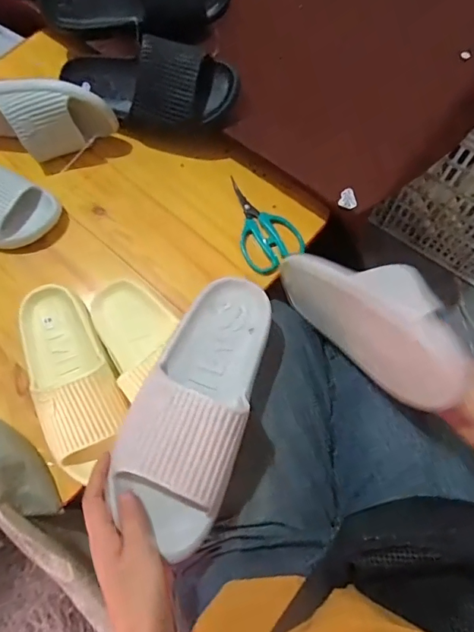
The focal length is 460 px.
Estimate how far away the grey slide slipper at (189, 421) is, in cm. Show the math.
Edge pixels: (255, 283), (163, 556)
True size across the line of sight ≈ 28.6 cm
Apparent size = √((255 − 163)² + (556 − 283)²) = 288 px
Distance = focal length × true size ÷ apparent size = 460 × 28.6 ÷ 288 = 45.7 cm
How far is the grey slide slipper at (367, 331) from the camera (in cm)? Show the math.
Edge pixels: (295, 254), (459, 403)
True size across the line of sight ≈ 25.0 cm
Apparent size = √((459 − 295)² + (403 − 254)²) = 222 px
Distance = focal length × true size ÷ apparent size = 460 × 25.0 ÷ 222 = 51.8 cm
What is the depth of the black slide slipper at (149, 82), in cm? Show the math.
Edge pixels: (65, 62), (234, 101)
True size across the line of sight ≈ 24.7 cm
Apparent size = √((234 − 65)² + (101 − 62)²) = 173 px
Distance = focal length × true size ÷ apparent size = 460 × 24.7 ÷ 173 = 65.7 cm
